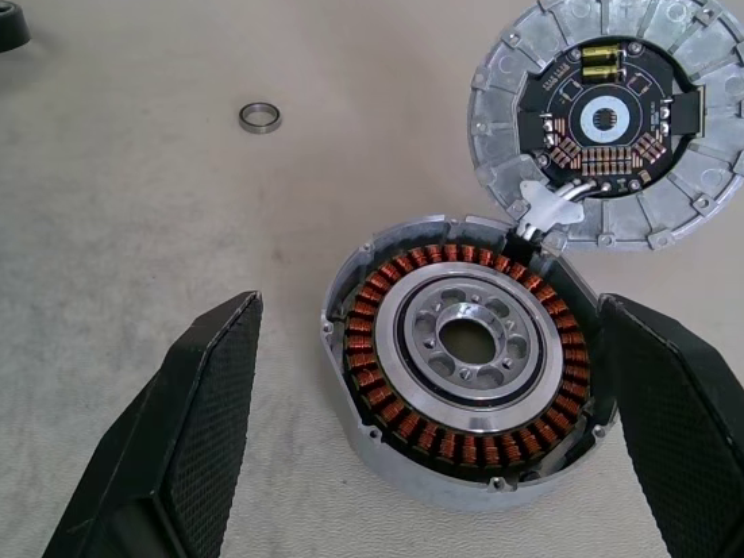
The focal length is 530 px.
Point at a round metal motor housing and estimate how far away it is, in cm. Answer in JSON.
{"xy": [492, 491], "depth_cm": 12.5}
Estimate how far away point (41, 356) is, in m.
0.16
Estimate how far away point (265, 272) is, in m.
0.19
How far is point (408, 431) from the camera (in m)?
0.14
